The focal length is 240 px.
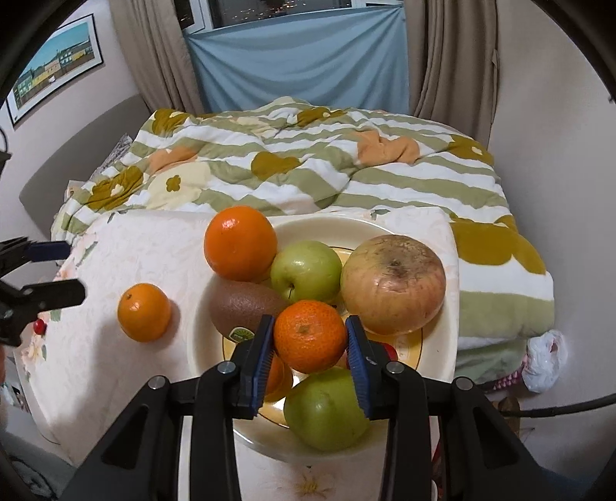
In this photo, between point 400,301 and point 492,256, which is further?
point 492,256

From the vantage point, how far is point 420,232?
225mm

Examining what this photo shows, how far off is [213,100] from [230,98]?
0.140m

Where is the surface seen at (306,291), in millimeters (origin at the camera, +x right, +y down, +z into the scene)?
(-2, 19, 159)

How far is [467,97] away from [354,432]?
136.2cm

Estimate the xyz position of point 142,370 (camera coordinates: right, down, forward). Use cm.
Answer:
(-16.6, 10.7, 17.4)

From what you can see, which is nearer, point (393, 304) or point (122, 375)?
point (393, 304)

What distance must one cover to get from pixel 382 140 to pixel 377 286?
717mm

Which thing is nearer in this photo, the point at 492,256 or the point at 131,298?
the point at 131,298

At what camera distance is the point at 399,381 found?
0.220 ft

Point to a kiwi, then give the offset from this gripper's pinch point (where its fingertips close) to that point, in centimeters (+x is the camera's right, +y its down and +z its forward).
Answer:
(242, 306), offset (-4.4, -0.8, 1.7)

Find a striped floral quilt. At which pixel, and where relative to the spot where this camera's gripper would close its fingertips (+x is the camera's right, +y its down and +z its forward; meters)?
(308, 170), offset (-0.003, -0.262, 0.415)

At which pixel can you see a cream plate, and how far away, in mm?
(434, 347), 144 mm

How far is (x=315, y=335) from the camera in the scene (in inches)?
3.94

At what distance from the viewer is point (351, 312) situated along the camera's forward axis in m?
0.148

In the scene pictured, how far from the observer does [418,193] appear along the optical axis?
0.549 metres

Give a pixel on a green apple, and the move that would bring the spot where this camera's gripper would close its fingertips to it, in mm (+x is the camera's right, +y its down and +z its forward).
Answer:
[306, 272], offset (-3, -30, 30)

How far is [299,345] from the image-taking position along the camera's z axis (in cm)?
9.8

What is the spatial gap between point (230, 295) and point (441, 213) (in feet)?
0.750

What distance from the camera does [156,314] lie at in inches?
6.98

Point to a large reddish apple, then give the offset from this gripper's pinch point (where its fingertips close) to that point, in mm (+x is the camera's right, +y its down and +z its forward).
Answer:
(392, 285), offset (46, -24, -3)

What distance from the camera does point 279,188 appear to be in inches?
20.51

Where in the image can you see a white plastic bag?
[544,358]
